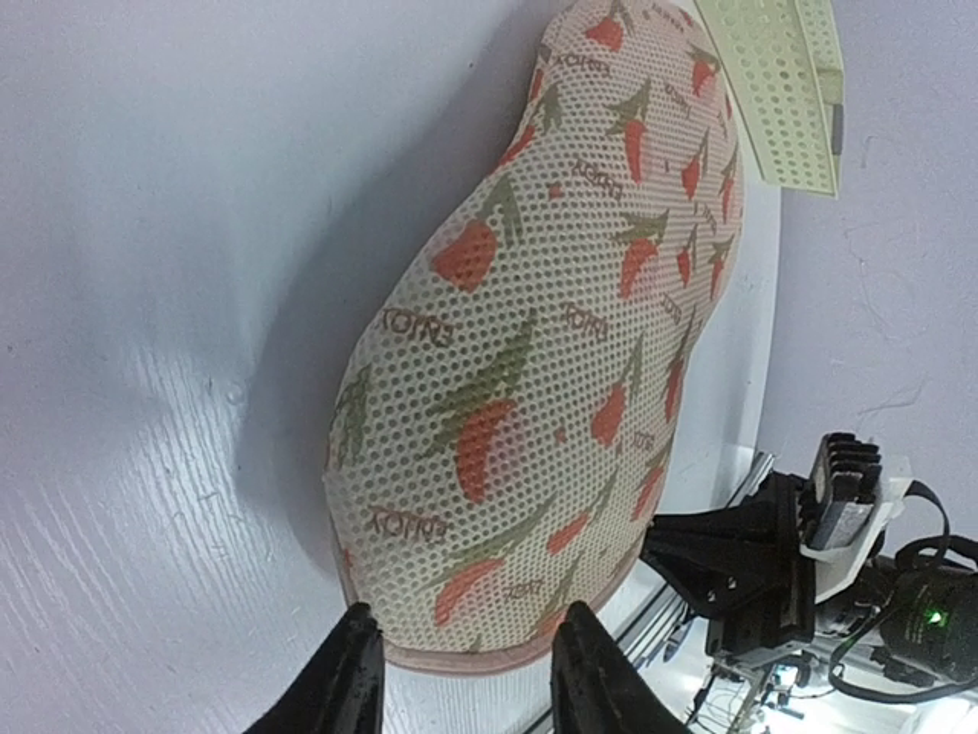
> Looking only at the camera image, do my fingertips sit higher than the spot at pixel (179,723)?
Yes.
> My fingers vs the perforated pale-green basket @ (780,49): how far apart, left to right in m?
Right 0.236 metres.
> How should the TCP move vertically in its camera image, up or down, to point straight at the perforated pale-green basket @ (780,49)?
Up.
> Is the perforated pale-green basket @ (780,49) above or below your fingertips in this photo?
Above.
